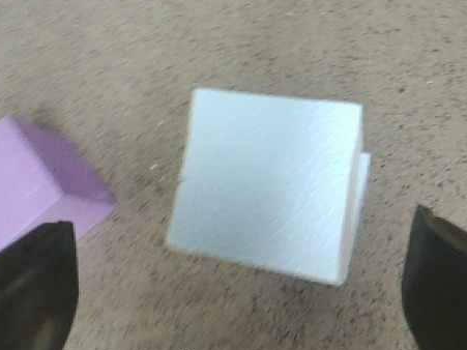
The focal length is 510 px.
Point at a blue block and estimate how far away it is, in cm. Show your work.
Position in the image: (273, 180)
Edges: (256, 266), (287, 97)
Size in the image = √((287 - 256)² + (266 - 97)²) = 172 px
Real size ≈ 5.8 cm
Depth = focal length × real size / size in the image = 510 × 5.8 / 172 = 17.2 cm
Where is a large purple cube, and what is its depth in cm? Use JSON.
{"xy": [21, 178], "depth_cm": 26.4}
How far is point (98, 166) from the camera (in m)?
0.32
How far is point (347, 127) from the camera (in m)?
0.17
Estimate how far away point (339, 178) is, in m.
0.17
